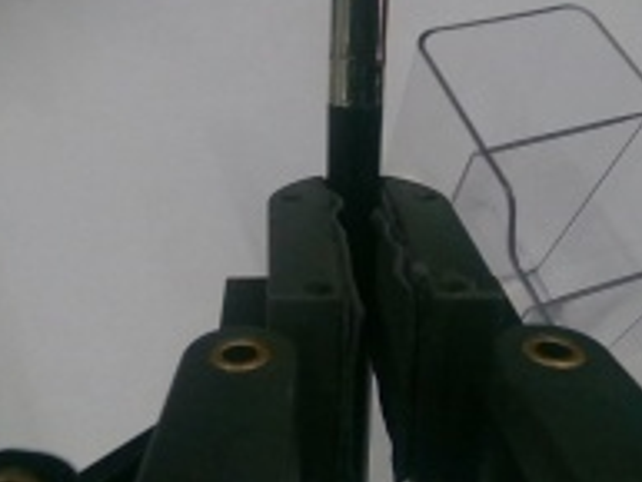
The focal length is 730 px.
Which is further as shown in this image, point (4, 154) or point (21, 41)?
point (21, 41)

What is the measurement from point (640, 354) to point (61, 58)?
0.279 metres

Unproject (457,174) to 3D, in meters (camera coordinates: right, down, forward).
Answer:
(0.039, -0.020, 0.211)

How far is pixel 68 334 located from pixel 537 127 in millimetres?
184

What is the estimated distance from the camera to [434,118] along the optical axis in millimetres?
216

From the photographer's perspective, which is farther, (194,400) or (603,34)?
(603,34)

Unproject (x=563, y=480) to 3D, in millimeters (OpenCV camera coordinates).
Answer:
(18, 18, 56)

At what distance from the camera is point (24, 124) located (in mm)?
308

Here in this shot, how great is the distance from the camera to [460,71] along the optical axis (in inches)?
9.14

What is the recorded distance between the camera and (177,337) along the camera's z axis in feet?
0.870

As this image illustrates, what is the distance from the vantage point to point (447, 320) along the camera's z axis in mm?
73

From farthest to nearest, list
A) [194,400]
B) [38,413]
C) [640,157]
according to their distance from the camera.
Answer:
[38,413] > [640,157] > [194,400]

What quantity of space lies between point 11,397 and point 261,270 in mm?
99

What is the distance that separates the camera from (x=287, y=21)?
0.360m

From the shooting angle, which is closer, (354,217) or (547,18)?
(354,217)

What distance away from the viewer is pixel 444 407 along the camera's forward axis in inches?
2.99

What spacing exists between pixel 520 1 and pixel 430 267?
350 millimetres

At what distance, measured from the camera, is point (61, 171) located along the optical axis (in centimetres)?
29.8

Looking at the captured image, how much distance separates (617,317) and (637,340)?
0.065 meters

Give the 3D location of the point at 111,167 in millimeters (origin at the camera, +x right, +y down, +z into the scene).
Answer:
(-89, -31, 301)

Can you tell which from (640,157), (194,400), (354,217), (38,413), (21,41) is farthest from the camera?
(21,41)

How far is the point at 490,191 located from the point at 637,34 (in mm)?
243

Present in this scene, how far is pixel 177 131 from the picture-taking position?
0.316 meters
